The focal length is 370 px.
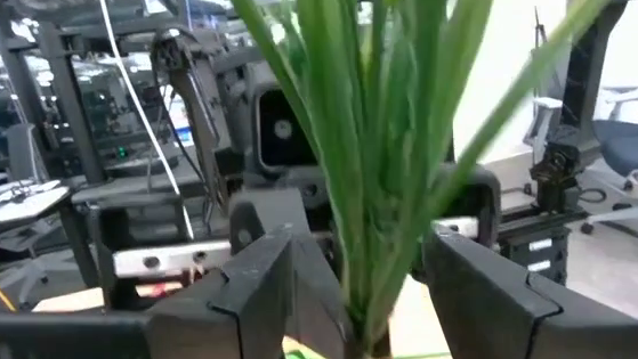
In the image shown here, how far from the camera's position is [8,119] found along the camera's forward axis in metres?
2.869

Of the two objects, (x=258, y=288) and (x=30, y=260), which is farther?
(x=30, y=260)

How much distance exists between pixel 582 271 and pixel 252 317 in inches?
86.96

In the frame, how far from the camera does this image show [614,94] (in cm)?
231.8

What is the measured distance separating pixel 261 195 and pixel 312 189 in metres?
0.034

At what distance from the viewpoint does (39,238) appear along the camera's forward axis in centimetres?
251.1

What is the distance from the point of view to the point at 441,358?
438 millimetres

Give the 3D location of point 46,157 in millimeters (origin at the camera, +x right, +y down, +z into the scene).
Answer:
(-2043, -162, 2715)

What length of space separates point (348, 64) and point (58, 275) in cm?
307.8

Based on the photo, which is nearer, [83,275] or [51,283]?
[83,275]

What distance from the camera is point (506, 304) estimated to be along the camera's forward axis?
0.063 meters

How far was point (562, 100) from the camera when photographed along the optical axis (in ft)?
2.098

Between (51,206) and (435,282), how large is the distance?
6.365 feet

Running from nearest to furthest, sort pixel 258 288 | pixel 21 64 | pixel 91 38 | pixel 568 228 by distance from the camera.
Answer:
pixel 258 288 → pixel 568 228 → pixel 91 38 → pixel 21 64

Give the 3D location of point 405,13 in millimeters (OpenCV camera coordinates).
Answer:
(18, -35, 78)

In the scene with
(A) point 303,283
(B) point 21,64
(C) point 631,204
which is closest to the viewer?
(A) point 303,283

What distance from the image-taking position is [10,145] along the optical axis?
2455 millimetres

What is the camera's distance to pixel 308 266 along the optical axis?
12.8 centimetres

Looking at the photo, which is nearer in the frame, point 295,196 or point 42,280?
point 295,196

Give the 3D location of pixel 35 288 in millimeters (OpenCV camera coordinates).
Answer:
(-1860, 720, 2382)

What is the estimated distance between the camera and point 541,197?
0.701m
